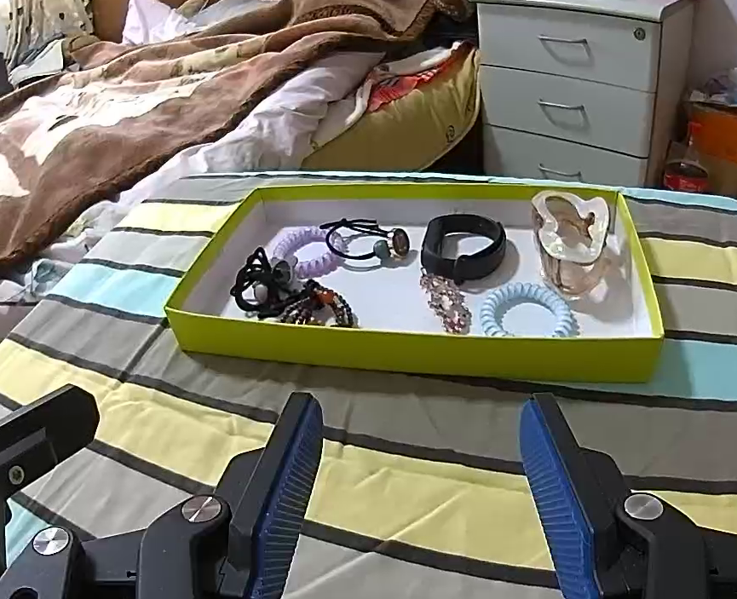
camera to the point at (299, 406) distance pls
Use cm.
Around 11.4 cm
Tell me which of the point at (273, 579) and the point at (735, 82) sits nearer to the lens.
The point at (273, 579)
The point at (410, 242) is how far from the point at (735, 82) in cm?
Around 112.4 cm
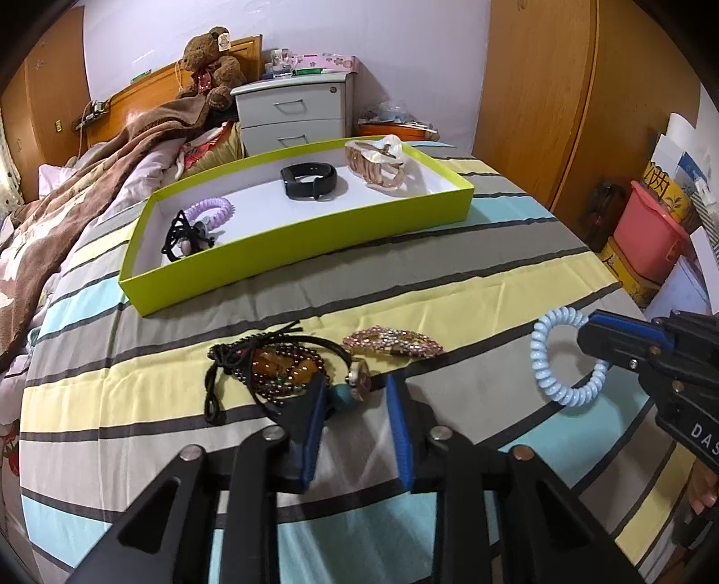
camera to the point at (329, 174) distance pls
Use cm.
Around 23.5 cm
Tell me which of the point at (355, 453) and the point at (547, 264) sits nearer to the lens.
The point at (355, 453)
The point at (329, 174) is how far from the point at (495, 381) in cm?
Around 21.8 cm
